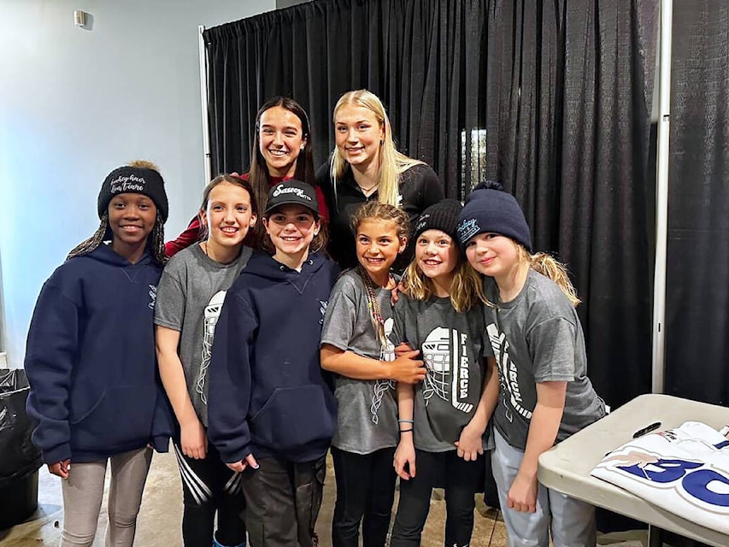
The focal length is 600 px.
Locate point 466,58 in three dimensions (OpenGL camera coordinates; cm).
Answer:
(38, 81, -227)

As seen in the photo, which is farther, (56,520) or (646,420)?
(56,520)

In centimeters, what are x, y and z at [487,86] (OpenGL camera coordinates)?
(45, 69, -222)

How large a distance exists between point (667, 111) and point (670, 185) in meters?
0.23

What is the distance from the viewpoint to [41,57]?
11.5ft

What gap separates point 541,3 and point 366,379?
4.87 feet

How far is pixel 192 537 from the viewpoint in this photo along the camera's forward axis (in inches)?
64.7

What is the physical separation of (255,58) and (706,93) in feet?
6.20

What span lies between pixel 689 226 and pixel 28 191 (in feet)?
11.6

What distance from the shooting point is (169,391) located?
155 centimetres

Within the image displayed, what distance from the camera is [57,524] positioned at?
2.25 m

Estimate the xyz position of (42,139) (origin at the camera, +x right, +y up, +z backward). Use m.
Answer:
(-1.93, 0.80, -3.57)

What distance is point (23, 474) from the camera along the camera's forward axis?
216cm

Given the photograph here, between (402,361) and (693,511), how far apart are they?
690mm

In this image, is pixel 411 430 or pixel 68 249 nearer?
pixel 411 430

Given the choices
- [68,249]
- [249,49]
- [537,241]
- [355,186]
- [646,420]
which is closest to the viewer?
[646,420]

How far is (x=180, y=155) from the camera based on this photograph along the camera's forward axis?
3.13 meters

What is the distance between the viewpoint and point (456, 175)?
234 centimetres

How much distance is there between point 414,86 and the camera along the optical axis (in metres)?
2.39

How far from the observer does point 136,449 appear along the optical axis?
1581 millimetres

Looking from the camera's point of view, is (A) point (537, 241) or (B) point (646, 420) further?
(A) point (537, 241)

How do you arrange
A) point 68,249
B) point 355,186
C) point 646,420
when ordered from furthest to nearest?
point 68,249
point 355,186
point 646,420

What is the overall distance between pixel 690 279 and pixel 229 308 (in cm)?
144
